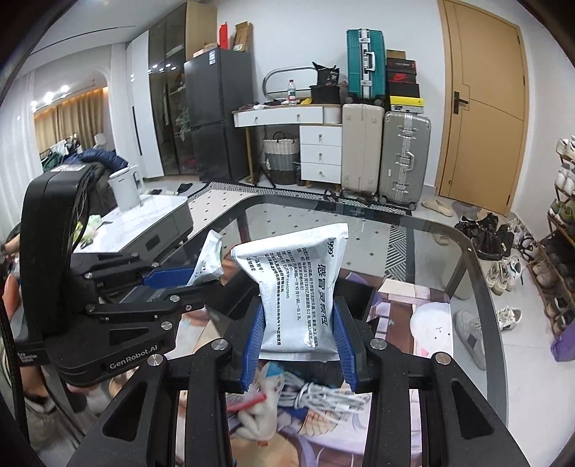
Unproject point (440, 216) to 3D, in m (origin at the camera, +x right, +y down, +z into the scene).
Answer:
(1.116, -0.248, 1.457)

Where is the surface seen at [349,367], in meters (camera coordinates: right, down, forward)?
(0.020, 0.046, 0.074)

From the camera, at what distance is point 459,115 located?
4.198ft

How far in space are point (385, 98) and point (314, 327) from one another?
173.9cm

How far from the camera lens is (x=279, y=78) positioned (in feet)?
5.533

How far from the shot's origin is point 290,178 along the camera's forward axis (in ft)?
6.404

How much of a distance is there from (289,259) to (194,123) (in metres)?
2.405

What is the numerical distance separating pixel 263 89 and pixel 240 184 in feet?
3.371

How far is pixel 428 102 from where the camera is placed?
1.359m

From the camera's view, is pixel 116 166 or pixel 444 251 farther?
pixel 116 166

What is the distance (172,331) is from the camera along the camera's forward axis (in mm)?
106

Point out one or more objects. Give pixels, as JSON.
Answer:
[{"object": "glass table", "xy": [478, 273]}, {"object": "coiled white cable", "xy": [323, 395]}]

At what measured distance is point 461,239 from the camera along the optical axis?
47.8 centimetres

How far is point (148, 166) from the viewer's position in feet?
8.329

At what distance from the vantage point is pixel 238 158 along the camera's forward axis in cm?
203.1

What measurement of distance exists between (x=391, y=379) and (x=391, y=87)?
179.2 cm

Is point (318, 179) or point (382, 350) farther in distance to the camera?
point (318, 179)

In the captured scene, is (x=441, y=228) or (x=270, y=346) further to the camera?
(x=441, y=228)
